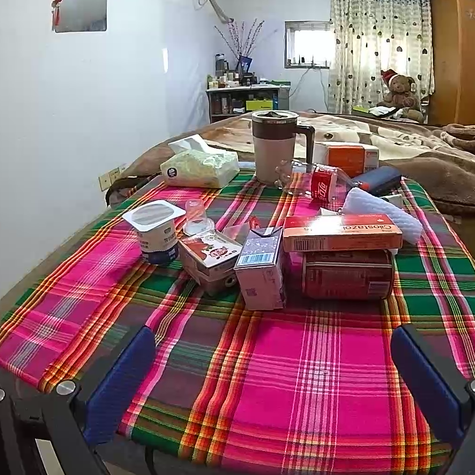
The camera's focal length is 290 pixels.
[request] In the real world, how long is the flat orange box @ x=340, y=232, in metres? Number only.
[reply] 0.11
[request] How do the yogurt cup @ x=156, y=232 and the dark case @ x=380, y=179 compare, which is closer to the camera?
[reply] yogurt cup
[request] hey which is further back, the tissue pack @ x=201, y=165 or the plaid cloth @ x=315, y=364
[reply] tissue pack
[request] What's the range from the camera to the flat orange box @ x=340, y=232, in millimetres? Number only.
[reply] 251
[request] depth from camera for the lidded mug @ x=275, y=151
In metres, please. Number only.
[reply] 0.51
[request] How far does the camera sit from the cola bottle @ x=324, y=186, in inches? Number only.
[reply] 18
